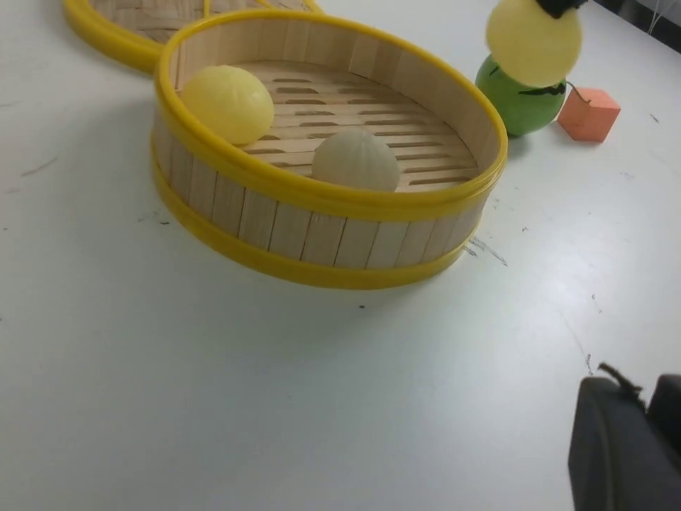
<question>Tell me which of the spot at (519,185) and the spot at (608,83) sits nearer to the lens.
[A] the spot at (608,83) [B] the spot at (519,185)</question>
<answer>B</answer>
<question>Is the distance from the camera to the spot at (176,247) smaller than the distance from the camera to the spot at (469,161)?
[A] No [B] Yes</question>
<answer>B</answer>
<question>distance camera the spot at (589,147)
[A] 57.5 cm [B] 119.5 cm</question>
<answer>A</answer>
<question>Figure out whether the spot at (543,416) or the spot at (279,34) is nearer the camera.
[A] the spot at (279,34) [B] the spot at (543,416)</question>
<answer>B</answer>
